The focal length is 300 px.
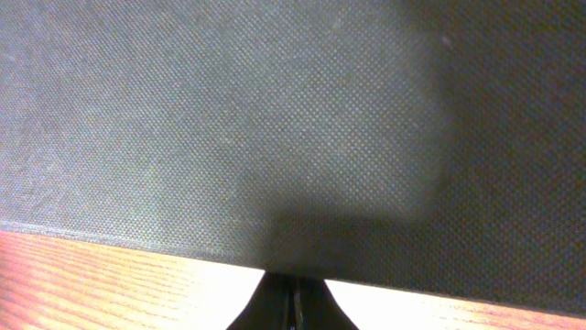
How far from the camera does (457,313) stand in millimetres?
128

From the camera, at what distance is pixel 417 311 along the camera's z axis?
0.133 metres

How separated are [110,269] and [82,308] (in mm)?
35

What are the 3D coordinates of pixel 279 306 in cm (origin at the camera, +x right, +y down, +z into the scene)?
(-0.2, 3.1, 6.3)

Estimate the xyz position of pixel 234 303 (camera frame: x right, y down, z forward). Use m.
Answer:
(-0.030, 0.075, 0.158)

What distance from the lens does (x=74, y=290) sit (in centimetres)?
19.1

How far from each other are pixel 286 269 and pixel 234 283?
0.093 metres

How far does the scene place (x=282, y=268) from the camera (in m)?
0.078

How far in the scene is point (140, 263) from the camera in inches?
6.95

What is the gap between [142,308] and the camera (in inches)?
6.91

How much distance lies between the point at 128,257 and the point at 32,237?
0.273 feet

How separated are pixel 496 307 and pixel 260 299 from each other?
0.114m

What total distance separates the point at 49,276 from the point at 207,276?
12.1 centimetres

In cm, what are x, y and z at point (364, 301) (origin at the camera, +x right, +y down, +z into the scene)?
(3.5, 6.4, 13.9)

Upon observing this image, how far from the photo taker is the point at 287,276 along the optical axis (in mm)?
76

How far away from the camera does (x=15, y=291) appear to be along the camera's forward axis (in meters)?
0.206

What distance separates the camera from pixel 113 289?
182 millimetres
